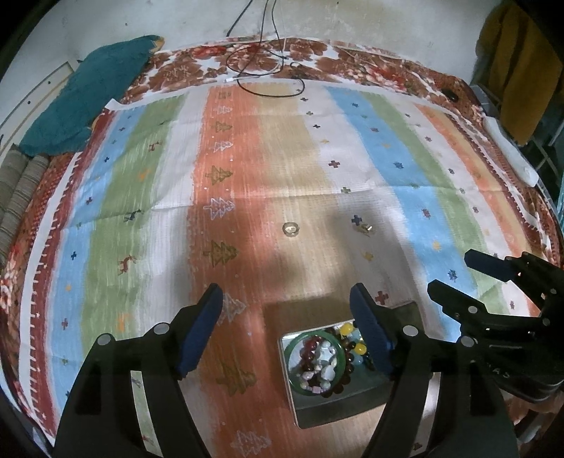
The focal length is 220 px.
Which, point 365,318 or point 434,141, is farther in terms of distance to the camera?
point 434,141

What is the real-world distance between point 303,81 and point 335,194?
42.1 centimetres

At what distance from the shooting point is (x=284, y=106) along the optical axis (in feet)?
1.41

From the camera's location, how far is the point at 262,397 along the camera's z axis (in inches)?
6.91

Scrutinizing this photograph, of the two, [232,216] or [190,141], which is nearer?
[232,216]

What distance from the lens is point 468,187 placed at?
1.252 ft

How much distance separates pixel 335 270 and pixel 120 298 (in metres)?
0.28

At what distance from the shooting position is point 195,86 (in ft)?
1.54

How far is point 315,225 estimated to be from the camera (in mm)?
290

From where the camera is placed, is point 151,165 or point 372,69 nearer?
point 151,165

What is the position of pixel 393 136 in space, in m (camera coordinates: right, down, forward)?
(0.249, -0.223, 0.422)

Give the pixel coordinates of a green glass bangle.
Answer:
[300,344]

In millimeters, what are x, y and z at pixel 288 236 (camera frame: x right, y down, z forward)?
(4, 5, 277)

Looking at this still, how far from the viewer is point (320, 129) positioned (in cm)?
39.5

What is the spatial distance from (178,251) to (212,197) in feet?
0.30

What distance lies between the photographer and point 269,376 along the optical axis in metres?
0.19

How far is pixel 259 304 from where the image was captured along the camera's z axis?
0.23 metres

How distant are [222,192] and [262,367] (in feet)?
0.77
